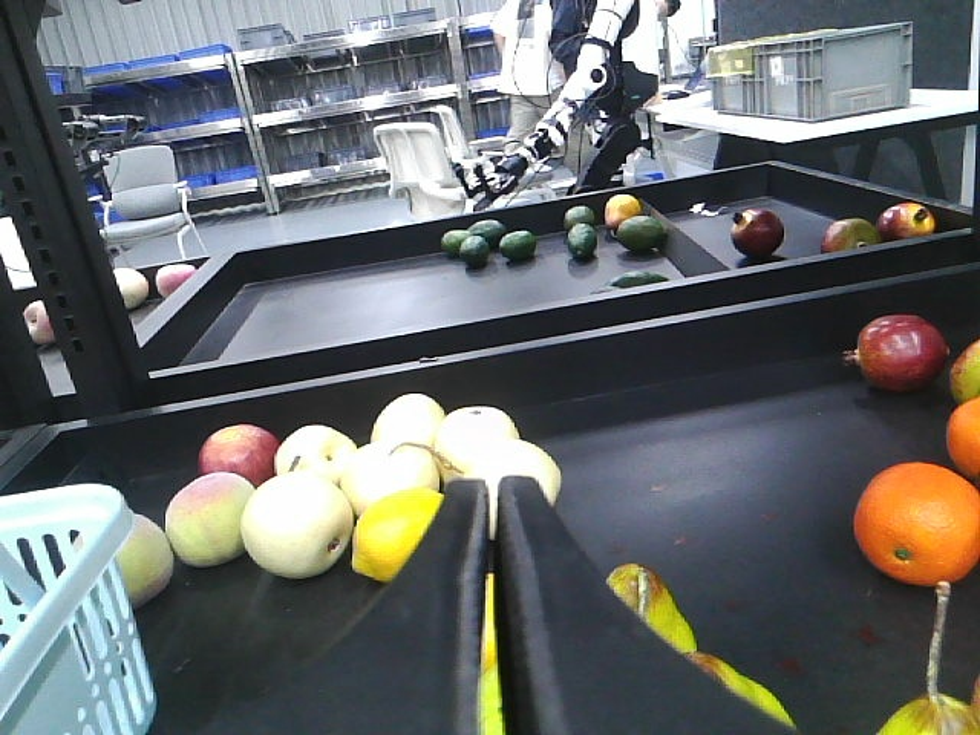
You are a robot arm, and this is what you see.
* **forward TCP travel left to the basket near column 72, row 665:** 22 centimeters
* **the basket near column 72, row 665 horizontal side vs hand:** Left
